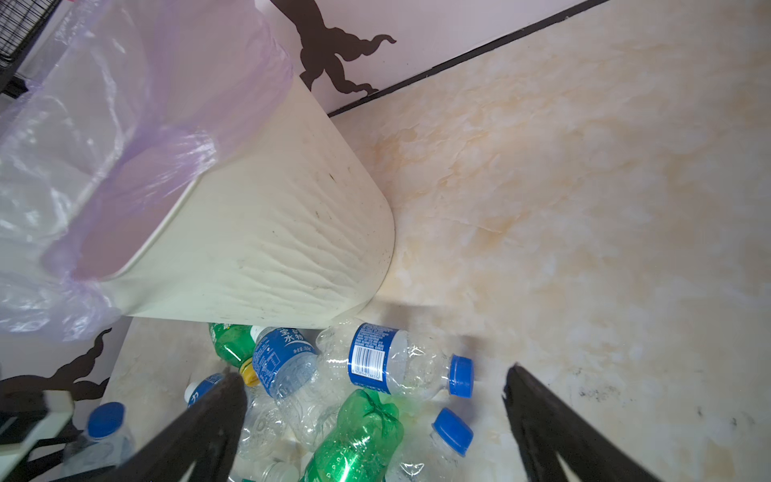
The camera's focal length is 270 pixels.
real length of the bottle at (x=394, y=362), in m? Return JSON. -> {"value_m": 0.156}
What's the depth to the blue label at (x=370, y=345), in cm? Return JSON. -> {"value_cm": 26.0}
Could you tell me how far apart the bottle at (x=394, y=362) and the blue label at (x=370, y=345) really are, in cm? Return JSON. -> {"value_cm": 2.8}
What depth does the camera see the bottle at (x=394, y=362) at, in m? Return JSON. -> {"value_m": 0.246}
